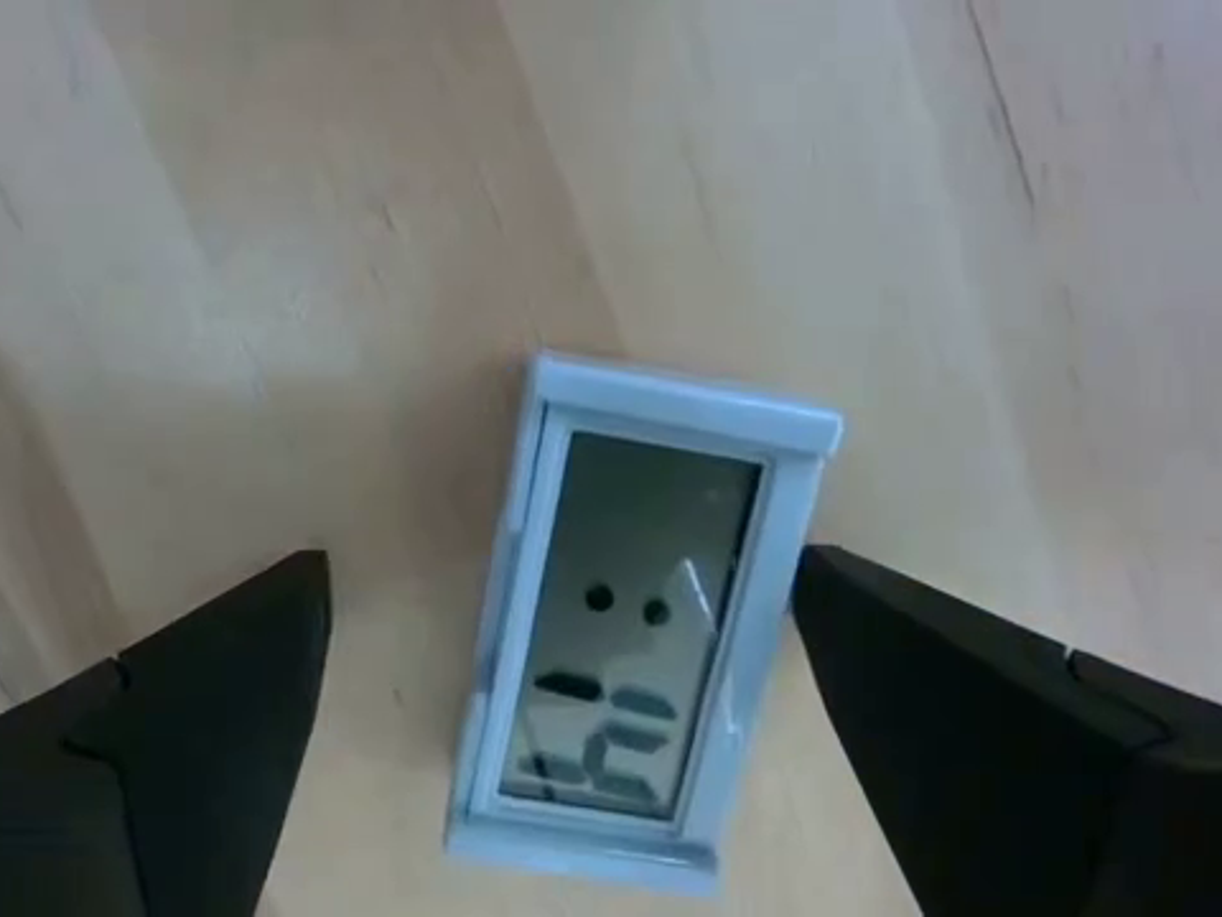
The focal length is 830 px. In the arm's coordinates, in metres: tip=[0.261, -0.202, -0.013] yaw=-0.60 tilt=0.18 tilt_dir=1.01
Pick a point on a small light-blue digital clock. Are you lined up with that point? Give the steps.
Small light-blue digital clock: at (645, 620)
Spot straight below the gripper: (587, 591)
Offset right in the picture ~ 0.007 m
Offset up in the picture ~ -0.001 m
Picture right, in the arm's axes = (cos(yaw), sin(yaw)) = (cos(-0.60), sin(-0.60)) = (0.825, -0.565)
Picture up, in the arm's axes = (-sin(yaw), cos(yaw)) = (0.565, 0.825)
Move = offset right * picture right + offset up * picture up = 0.007 * (0.825, -0.565) + (-0.001) * (0.565, 0.825) = (0.005, -0.005) m
New position = tip + move = (0.261, -0.202) + (0.005, -0.005) = (0.266, -0.207) m
Length of the move = sqrt(0.005**2 + (-0.005)**2) = 0.007 m
Lined up (within 0.02 m)? 0.007 < 0.02, so yes
